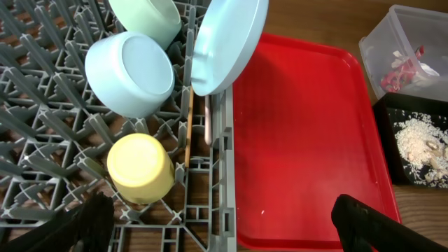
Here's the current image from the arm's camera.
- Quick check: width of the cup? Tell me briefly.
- 5.8 cm, roughly.
